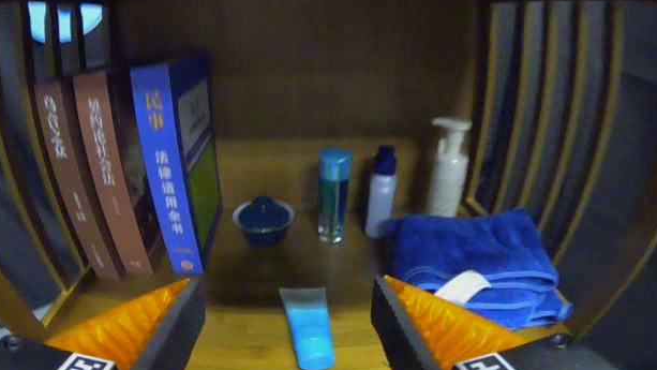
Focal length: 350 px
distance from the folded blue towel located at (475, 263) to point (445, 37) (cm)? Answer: around 34.7 cm
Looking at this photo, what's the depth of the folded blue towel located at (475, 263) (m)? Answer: around 0.318 m
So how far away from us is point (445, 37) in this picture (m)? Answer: around 0.438 m
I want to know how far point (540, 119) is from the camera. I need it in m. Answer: around 0.342 m
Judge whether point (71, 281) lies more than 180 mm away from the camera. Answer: yes
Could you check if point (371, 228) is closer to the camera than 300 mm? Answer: no
